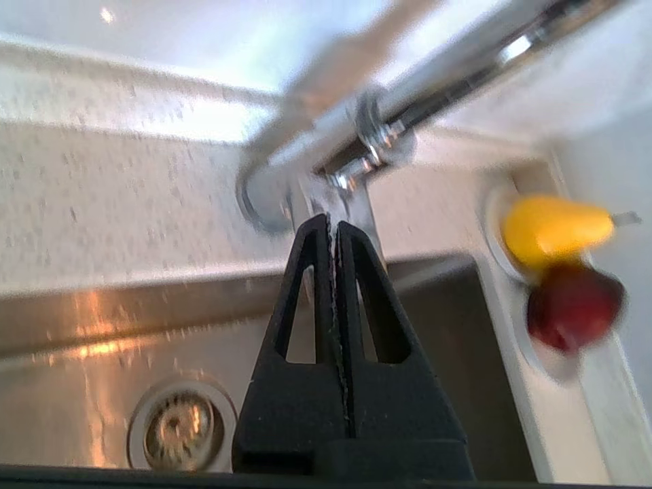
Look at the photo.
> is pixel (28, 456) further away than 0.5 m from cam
no
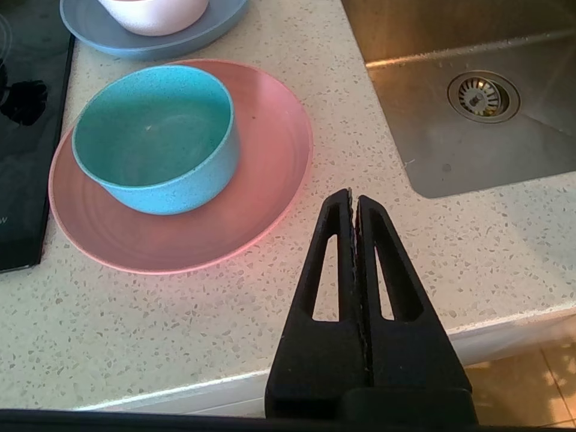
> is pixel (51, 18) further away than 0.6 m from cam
no
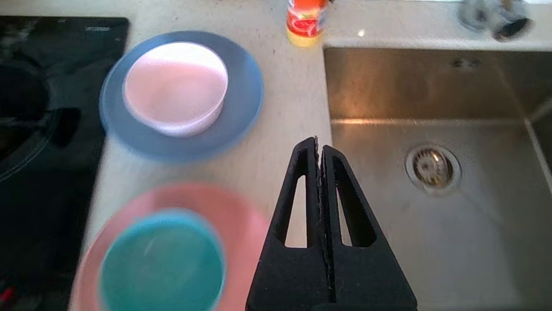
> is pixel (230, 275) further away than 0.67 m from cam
no
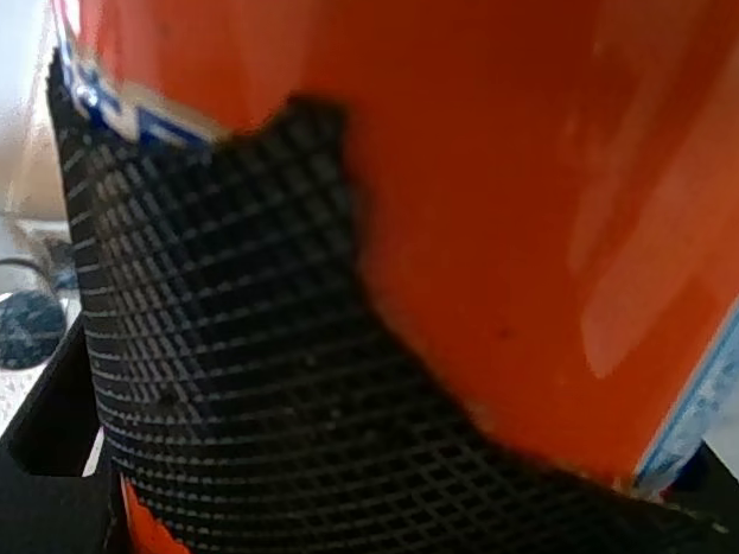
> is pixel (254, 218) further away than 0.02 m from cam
yes
